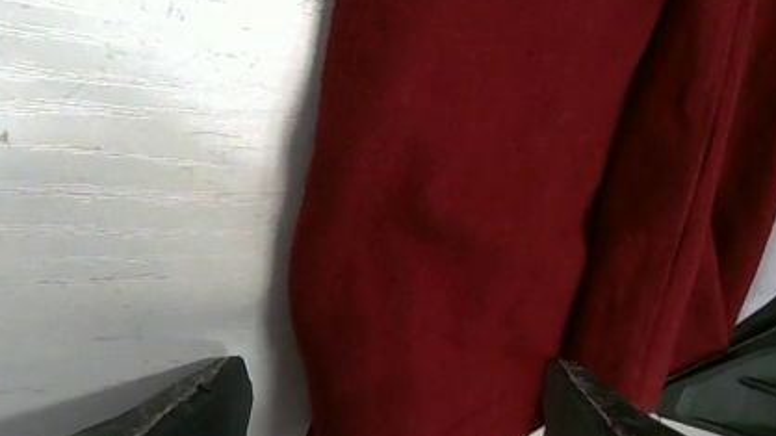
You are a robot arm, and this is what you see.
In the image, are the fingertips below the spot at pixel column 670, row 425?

No.

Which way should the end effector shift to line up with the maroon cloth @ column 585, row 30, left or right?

Right.

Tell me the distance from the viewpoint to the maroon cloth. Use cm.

17.9 cm.

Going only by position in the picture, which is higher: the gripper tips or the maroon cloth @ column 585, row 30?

The maroon cloth @ column 585, row 30.

